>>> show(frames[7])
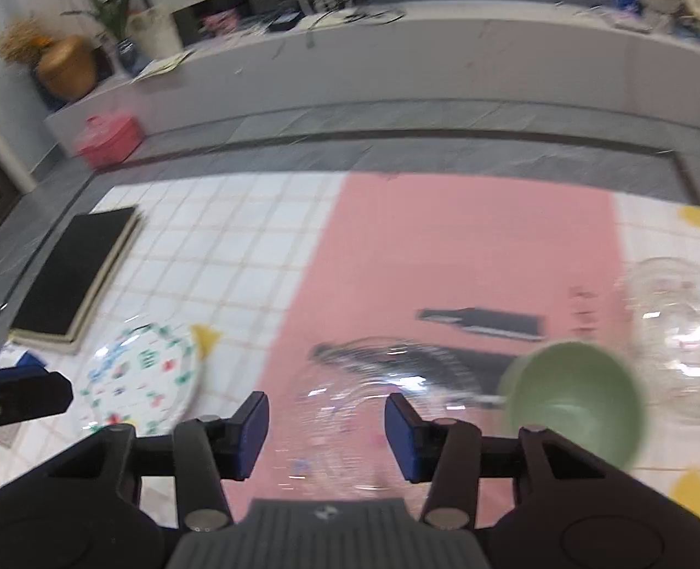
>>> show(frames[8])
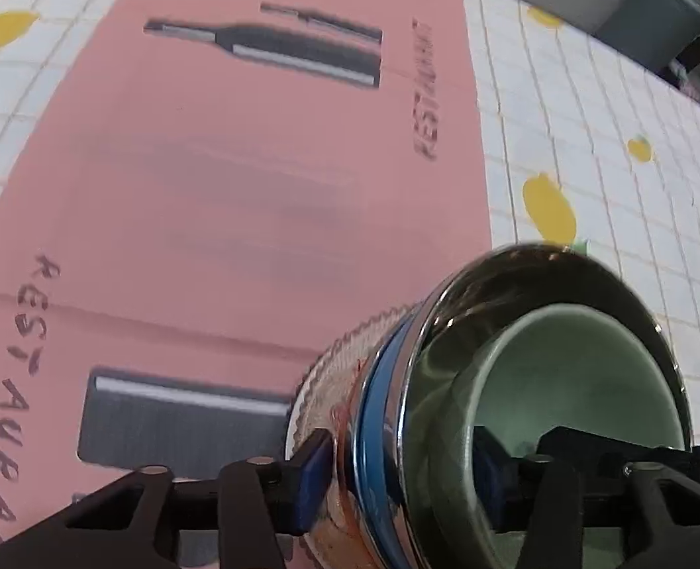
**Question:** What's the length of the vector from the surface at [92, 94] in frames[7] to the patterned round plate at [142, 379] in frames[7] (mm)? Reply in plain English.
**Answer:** They're about 1931 mm apart.

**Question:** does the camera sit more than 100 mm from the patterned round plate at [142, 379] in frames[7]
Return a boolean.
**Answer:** True

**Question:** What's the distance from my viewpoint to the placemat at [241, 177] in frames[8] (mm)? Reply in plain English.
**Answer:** Approximately 268 mm.

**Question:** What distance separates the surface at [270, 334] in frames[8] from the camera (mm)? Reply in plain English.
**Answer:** 235 mm or so.

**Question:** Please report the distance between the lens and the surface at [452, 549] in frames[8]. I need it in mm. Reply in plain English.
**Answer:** 102 mm from the camera.

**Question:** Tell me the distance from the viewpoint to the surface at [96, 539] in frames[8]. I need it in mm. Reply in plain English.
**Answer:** That's 63 mm.

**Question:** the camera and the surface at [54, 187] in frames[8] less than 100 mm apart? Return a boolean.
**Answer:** False

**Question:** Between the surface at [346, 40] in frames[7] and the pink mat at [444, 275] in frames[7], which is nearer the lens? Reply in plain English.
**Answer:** Pretty sure it's the pink mat at [444, 275] in frames[7].

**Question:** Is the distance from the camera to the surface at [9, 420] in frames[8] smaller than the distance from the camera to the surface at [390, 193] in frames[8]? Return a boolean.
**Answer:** True

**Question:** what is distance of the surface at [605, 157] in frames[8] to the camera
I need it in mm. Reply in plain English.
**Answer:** I'd say 393 mm.

